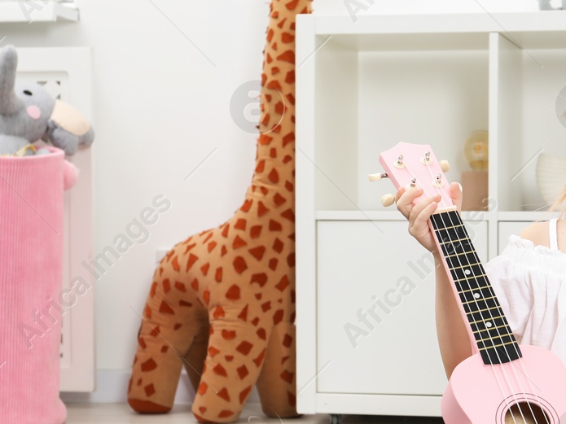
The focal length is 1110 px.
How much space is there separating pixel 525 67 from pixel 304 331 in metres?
0.71

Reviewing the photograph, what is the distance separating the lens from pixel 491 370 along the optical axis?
0.97 m

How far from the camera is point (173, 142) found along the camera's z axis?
2390 millimetres

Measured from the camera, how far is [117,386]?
2.40 meters

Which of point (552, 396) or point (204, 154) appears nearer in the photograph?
point (552, 396)

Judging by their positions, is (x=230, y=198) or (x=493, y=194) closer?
(x=493, y=194)

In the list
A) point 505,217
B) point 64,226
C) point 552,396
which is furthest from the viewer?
point 64,226

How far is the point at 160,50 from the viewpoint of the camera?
7.88 ft

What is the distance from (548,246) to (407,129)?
3.92 feet

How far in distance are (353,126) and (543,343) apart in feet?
4.07

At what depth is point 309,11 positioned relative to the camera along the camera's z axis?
2174 millimetres

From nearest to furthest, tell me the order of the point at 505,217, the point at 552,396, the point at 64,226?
the point at 552,396, the point at 505,217, the point at 64,226

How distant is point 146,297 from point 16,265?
381 mm

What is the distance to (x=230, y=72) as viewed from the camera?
7.74ft

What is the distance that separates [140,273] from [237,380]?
16.5 inches

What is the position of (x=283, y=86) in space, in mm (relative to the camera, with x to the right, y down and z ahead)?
(3, -237, 2131)

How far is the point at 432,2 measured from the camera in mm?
2255

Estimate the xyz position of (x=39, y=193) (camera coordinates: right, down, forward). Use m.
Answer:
(-0.44, -0.03, 2.09)

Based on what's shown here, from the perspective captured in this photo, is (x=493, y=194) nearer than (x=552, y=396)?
No

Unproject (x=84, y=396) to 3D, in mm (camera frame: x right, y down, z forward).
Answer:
(-421, 395, 2410)

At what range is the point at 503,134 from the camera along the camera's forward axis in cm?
199

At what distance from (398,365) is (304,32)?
2.05 ft

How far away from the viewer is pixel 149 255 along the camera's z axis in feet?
7.87
